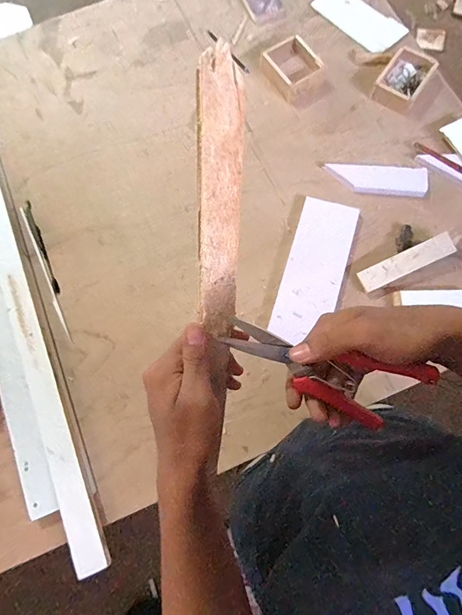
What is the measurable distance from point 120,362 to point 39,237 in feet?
1.105

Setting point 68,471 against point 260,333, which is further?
point 68,471

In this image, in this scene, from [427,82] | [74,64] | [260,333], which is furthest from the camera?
[74,64]

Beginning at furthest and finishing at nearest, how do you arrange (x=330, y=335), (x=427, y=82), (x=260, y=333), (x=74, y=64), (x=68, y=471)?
(x=74, y=64)
(x=427, y=82)
(x=68, y=471)
(x=260, y=333)
(x=330, y=335)

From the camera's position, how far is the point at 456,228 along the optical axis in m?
0.733

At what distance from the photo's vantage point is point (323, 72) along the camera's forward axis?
82.0cm

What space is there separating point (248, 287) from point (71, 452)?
0.457 metres

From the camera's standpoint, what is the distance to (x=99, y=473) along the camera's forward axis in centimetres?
67.7

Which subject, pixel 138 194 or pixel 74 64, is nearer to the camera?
pixel 138 194

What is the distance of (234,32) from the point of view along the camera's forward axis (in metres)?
0.903

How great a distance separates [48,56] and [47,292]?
0.629 metres

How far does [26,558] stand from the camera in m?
0.631

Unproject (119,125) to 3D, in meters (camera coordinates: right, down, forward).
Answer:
(-0.264, -0.431, 0.836)

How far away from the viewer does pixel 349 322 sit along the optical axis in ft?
0.939

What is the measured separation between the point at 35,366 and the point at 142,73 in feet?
2.429

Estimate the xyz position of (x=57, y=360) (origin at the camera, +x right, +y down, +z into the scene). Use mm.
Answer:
(-347, 105, 704)

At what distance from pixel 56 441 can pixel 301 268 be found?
571 mm

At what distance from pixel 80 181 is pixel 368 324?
0.769m

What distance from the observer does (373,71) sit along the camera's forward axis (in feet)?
2.704

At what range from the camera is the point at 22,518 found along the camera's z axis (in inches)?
26.00

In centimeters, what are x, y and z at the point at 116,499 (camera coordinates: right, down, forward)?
(-21.8, 36.7, 67.4)

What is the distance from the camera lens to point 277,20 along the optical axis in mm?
884

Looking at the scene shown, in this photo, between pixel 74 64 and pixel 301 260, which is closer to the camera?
pixel 301 260
